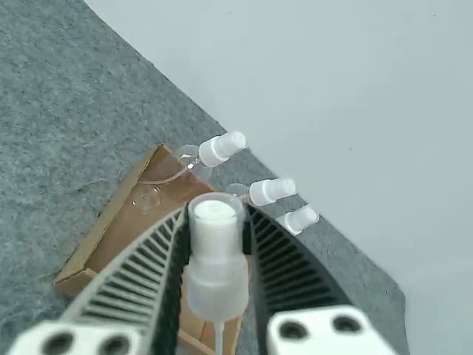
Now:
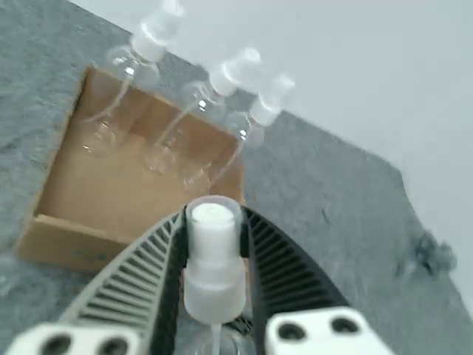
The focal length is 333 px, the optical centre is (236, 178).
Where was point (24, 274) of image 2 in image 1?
[54, 302]
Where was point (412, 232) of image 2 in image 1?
out of view
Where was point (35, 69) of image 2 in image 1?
[119, 129]
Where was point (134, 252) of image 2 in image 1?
on the gripper
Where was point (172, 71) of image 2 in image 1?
hidden
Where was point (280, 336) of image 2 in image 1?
on the gripper
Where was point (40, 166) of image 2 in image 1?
[95, 212]
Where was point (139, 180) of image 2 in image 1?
hidden
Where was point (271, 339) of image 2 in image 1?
on the gripper
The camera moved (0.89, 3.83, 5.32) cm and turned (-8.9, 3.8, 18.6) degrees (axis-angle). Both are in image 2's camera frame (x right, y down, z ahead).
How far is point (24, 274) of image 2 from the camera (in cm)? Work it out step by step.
Match in image 1: (54, 302)
Lens distortion: small
With the camera's turn undone = (54, 302) rotated by (8.9, -3.8, -18.6) degrees = (77, 303)
Shift in x = 77 - 24 = 53 px
Pixels from centre = 77 - 236 = -159 px
Depth = (focal length * move right - pixels from centre * move ahead) / shift = (333 * 0.89 - (-159) * 5.32) / 53 = (296.37 - (-845.88)) / 53 = 1142.25 / 53 = 21.6 cm
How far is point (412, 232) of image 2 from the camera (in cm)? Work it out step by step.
Match in image 1: out of view, so can't triangulate
Estimated depth ≈ 64.3 cm
